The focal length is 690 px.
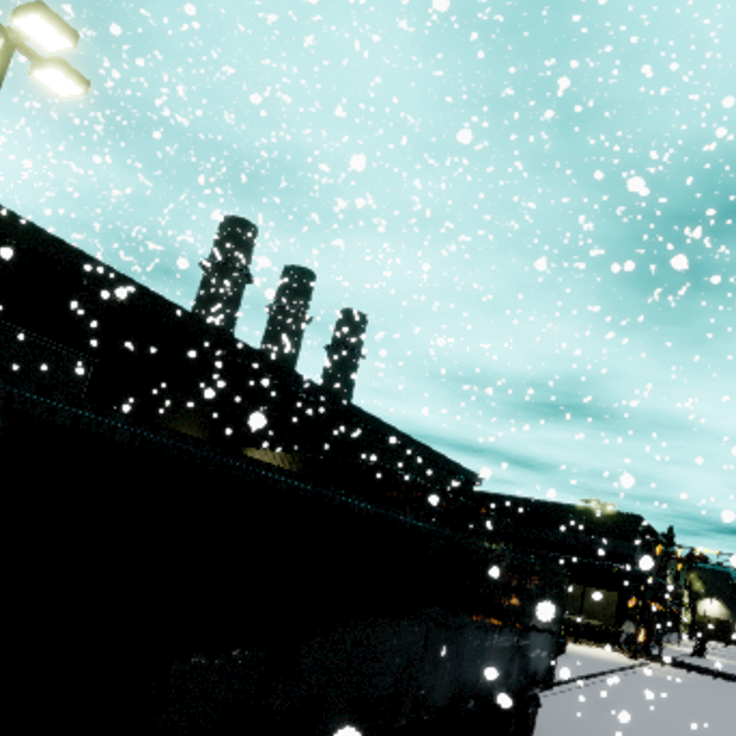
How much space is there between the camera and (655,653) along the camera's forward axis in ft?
176

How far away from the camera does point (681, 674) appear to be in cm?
4094

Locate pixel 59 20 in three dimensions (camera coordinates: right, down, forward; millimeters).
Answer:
(-4496, -5046, 11210)

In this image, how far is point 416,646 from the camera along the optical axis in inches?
371

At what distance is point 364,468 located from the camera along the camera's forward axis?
1021 inches

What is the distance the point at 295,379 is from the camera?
3279cm

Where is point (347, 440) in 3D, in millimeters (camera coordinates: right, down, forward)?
(-910, 4264, 37815)

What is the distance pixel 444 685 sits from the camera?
10293 mm

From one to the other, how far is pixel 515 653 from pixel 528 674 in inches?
48.3

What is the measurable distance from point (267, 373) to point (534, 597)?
767 inches

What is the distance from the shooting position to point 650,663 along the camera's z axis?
42839mm

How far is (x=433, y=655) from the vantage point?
9916mm

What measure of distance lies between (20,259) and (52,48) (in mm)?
12774

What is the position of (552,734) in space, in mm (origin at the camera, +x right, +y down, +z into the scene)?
(4625, 9219, 16010)

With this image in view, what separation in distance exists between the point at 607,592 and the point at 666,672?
10.0 metres

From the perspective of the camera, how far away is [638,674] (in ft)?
116
